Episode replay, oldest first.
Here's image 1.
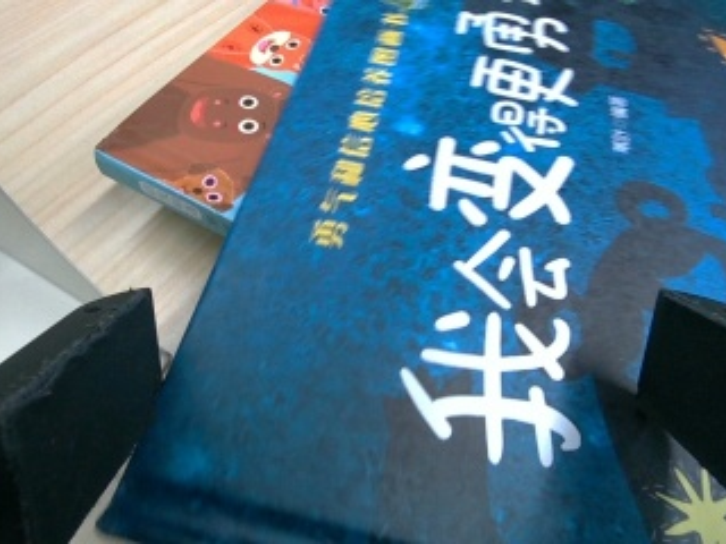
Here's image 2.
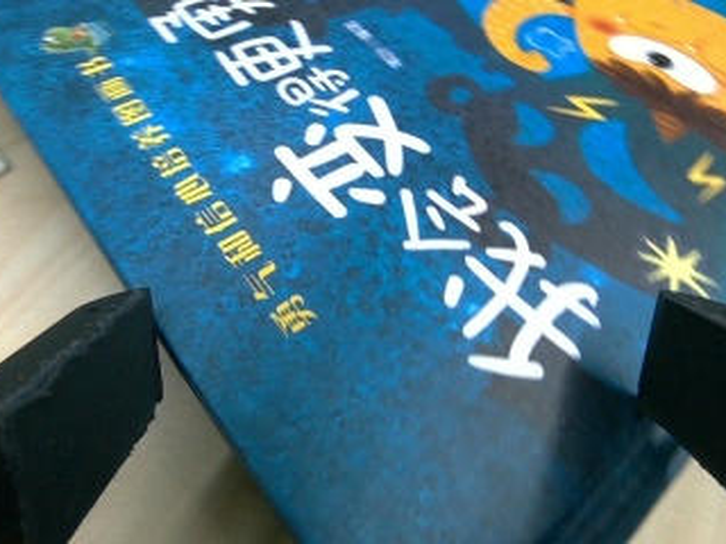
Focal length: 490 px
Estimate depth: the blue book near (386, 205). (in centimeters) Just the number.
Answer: 10.8
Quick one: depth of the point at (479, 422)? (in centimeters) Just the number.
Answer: 8.5
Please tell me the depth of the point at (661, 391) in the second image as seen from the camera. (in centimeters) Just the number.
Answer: 8.4
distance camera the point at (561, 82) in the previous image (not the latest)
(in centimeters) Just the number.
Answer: 15.2
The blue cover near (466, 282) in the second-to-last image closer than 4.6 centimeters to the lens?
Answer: Nope
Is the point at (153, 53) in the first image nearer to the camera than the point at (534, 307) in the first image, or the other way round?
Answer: point at (534, 307) in the first image
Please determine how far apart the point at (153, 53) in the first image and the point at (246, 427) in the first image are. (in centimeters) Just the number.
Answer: 17.0
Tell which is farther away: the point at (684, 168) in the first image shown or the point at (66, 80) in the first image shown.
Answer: point at (66, 80) in the first image shown
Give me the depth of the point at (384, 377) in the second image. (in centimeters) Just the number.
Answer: 8.8
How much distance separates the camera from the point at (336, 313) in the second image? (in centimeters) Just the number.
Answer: 9.3
